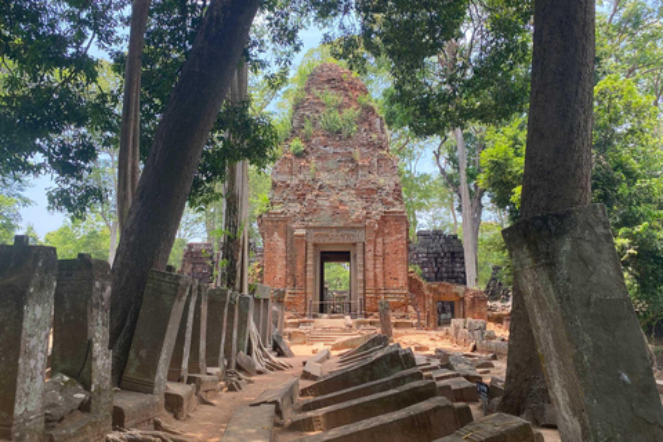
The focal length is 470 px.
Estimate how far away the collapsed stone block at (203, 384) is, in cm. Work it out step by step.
Endpoints: (187, 382), (219, 382)
Real size ≈ 36.0 cm
Apparent size = 219 − 187 = 32 px
Depth = focal length × real size / apparent size = 470 × 36.0 / 32 = 528.8 cm
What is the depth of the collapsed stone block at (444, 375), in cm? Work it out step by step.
Endpoints: (432, 377), (458, 372)
Real size ≈ 31.9 cm
Apparent size = √((458 − 432)² + (377 − 372)²) = 26 px
Depth = focal length × real size / apparent size = 470 × 31.9 / 26 = 576.7 cm
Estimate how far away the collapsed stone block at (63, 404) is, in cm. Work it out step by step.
Endpoints: (55, 374), (55, 427)
Real size ≈ 32.5 cm
Apparent size = 427 − 374 = 53 px
Depth = focal length × real size / apparent size = 470 × 32.5 / 53 = 288.2 cm
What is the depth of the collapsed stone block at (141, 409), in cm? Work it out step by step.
Endpoints: (112, 409), (163, 409)
Real size ≈ 39.8 cm
Apparent size = 163 − 112 = 51 px
Depth = focal length × real size / apparent size = 470 × 39.8 / 51 = 366.8 cm
